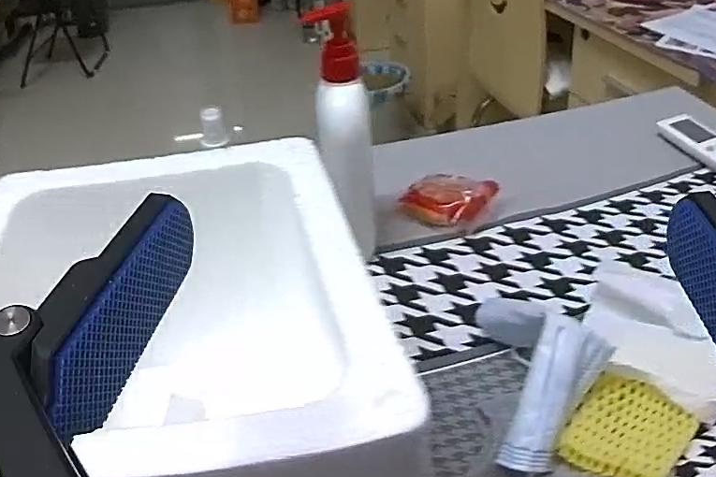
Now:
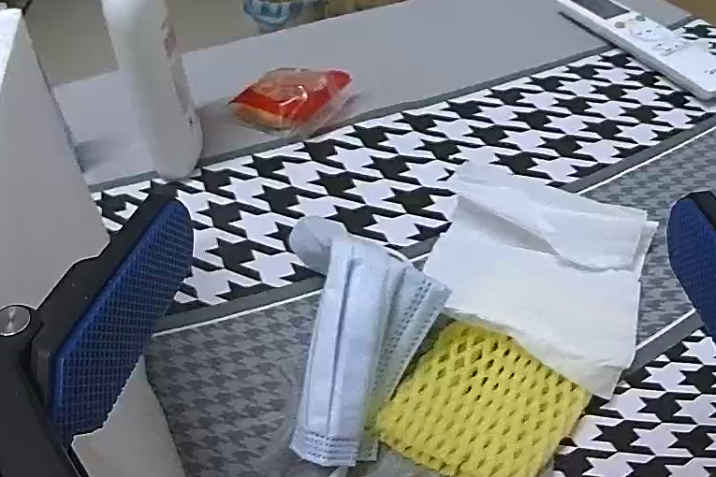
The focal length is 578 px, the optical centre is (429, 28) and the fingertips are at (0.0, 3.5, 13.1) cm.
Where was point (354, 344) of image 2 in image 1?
[557, 383]
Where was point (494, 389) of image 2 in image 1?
[636, 418]
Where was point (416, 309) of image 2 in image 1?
[594, 360]
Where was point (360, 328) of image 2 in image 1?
[562, 372]
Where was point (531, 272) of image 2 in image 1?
[655, 340]
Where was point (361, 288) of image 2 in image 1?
[564, 345]
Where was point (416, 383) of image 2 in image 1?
[583, 414]
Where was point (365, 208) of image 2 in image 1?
[522, 292]
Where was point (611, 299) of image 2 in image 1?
[711, 358]
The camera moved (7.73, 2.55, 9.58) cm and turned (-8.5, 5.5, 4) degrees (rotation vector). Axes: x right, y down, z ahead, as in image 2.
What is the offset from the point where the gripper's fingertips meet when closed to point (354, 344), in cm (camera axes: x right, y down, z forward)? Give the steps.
Match in image 1: (557, 383)
Lens distortion: too large to triangulate
Depth ≈ 18.1 cm
Right of the camera ≈ -2.6 cm
Down from the camera ≈ 11.2 cm
From the fingertips = (right, down, depth) - fingertips = (-2.6, 11.2, 18.1) - (0.0, 3.5, 13.1) = (-2.6, 7.7, 5.0) cm
If I closed now, would that point be between the fingertips? no
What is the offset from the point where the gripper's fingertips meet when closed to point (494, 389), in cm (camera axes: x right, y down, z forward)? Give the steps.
Match in image 1: (636, 418)
Lens distortion: too large to triangulate
Depth ≈ 20.0 cm
Right of the camera ≈ 2.7 cm
Down from the camera ≈ 14.6 cm
From the fingertips = (right, down, depth) - fingertips = (2.7, 14.6, 20.0) - (0.0, 3.5, 13.1) = (2.7, 11.1, 6.9) cm
If I closed now, would that point be between the fingertips? no
